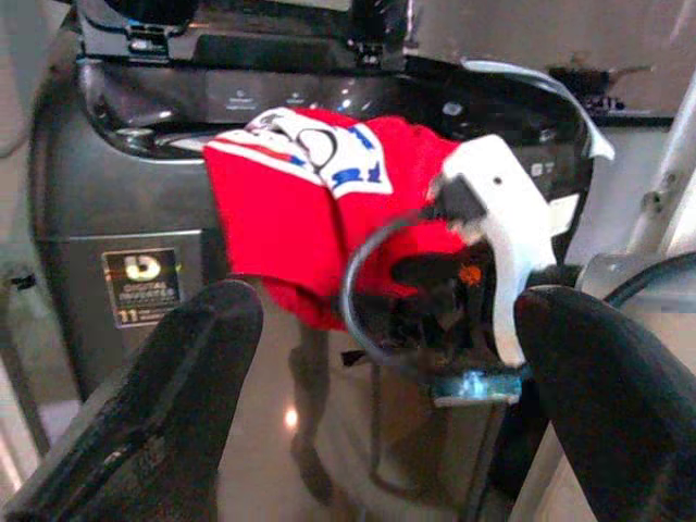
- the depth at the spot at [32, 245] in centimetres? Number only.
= 30.8
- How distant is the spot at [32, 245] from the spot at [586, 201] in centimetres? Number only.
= 62.6
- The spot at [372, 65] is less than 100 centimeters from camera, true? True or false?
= true
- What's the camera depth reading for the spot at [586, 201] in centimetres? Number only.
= 60.8
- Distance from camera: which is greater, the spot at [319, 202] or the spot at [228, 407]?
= spot at [319, 202]
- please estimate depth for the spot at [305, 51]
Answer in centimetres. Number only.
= 65.6
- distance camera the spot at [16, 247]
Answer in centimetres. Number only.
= 30.5
